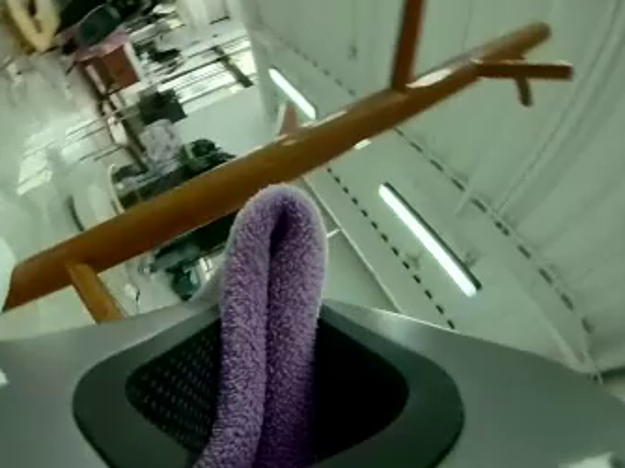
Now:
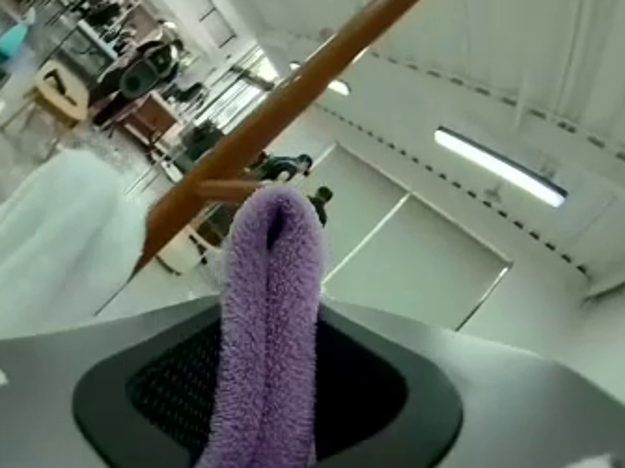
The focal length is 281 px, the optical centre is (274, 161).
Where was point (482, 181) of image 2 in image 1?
[407, 244]
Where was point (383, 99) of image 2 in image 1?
hidden
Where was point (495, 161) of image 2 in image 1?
[424, 232]
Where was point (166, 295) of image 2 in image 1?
hidden
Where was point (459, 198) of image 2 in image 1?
[382, 250]
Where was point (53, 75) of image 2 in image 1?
out of view
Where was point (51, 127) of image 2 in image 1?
[9, 45]
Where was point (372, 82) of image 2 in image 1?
hidden
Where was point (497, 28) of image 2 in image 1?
[471, 114]
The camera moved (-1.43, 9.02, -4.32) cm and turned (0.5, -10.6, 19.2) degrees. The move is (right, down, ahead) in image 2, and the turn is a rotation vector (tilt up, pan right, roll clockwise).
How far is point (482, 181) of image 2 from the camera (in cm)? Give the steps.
Same point in image 1: (407, 244)
Lens distortion: too large to triangulate
Estimated depth ≈ 278.1 cm
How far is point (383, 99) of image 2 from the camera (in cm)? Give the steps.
Same point in image 1: hidden, so can't triangulate
Estimated depth ≈ 332.6 cm
